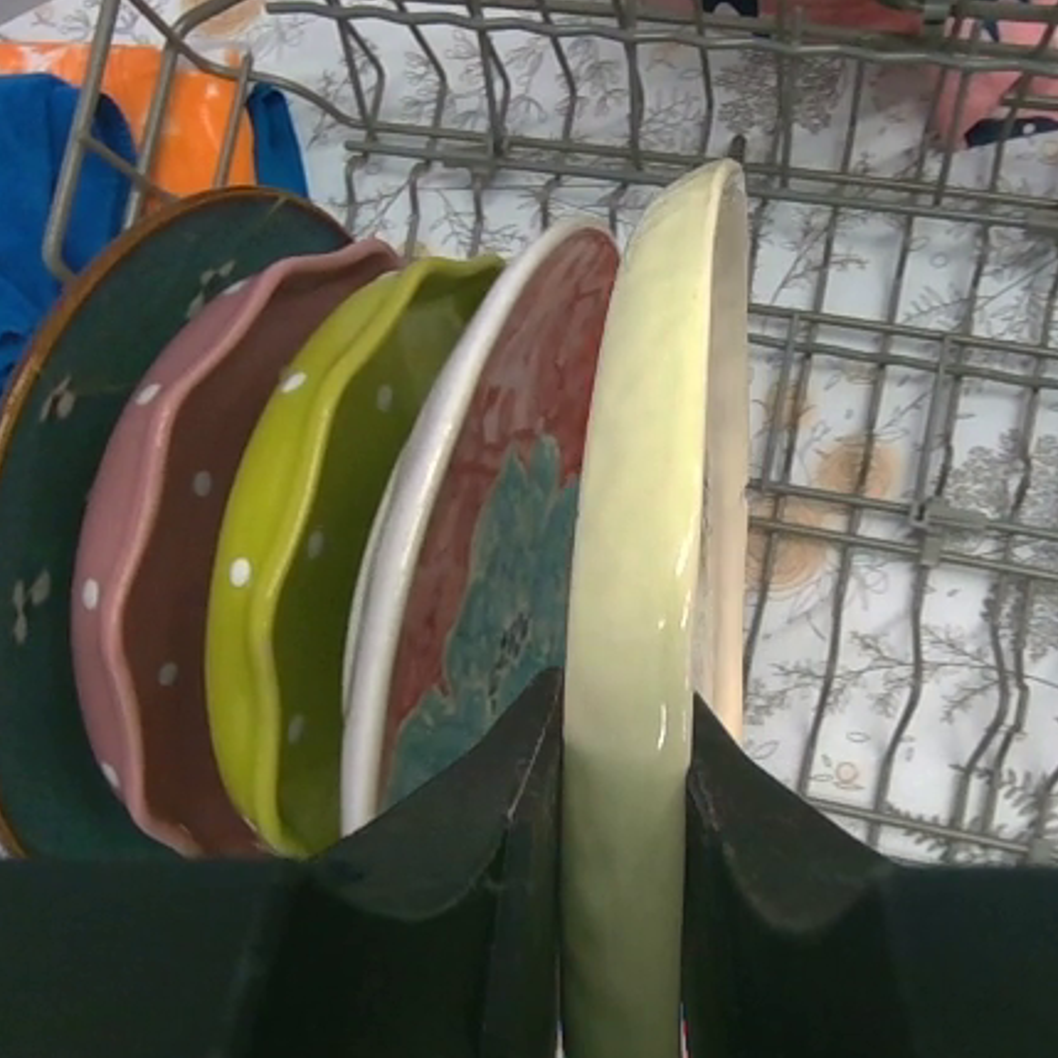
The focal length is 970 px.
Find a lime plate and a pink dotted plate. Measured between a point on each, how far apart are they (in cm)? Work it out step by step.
Lime plate: at (311, 543), depth ≈ 20.9 cm
Pink dotted plate: at (164, 556), depth ≈ 21.5 cm
Difference across the image ≈ 3.5 cm
Depth difference = 21.5 − 20.9 = 0.6 cm
Straight-line distance = √(difference across the image² + depth difference²) = √(3.5² + 0.6²) = 3.6 cm
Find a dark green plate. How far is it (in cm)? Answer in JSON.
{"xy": [65, 445], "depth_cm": 22.0}
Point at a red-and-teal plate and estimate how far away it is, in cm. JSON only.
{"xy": [501, 519], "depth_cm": 28.9}
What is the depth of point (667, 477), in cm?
10.5
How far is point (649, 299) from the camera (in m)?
0.12
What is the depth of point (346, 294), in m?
0.27
